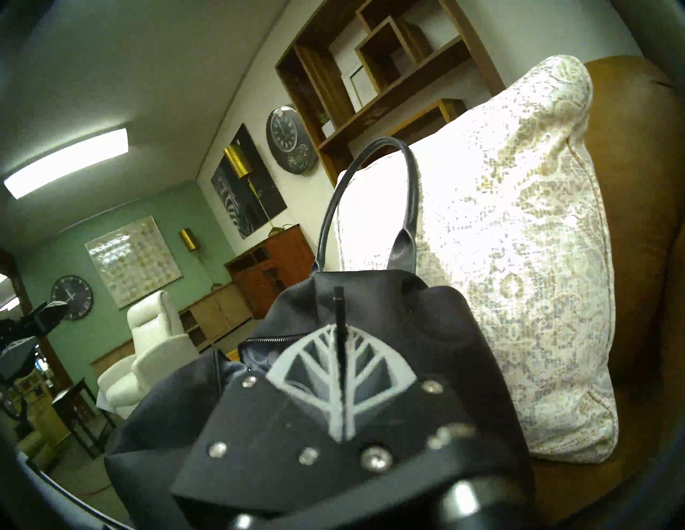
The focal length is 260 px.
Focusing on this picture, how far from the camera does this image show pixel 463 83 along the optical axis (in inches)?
47.79

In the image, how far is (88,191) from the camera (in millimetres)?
2613

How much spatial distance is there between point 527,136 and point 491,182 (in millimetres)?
56

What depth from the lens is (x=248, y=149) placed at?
2734mm

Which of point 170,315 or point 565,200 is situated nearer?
point 565,200

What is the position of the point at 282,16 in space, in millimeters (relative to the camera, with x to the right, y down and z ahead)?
(-436, -1860, 1701)

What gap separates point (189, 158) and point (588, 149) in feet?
13.264

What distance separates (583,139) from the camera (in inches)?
8.73

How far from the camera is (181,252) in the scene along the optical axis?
3855 millimetres

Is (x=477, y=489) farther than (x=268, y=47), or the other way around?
(x=268, y=47)

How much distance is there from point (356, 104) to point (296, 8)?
0.894 meters

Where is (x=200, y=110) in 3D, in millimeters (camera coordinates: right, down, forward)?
(-1449, -1544, 2490)

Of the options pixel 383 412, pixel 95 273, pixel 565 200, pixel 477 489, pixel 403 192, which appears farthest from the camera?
pixel 95 273

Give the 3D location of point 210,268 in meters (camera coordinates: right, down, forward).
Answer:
(-2.068, 0.150, 4.068)

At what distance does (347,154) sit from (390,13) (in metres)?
0.928

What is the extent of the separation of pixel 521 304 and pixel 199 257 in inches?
176.25

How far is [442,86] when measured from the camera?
50.66 inches

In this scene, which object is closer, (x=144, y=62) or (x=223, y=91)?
(x=144, y=62)

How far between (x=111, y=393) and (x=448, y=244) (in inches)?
113.71

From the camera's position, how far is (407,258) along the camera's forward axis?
23.8 centimetres

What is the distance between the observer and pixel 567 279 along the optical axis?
188 mm

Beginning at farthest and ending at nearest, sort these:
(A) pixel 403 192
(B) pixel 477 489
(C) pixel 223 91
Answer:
(C) pixel 223 91, (A) pixel 403 192, (B) pixel 477 489

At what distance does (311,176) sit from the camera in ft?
7.617
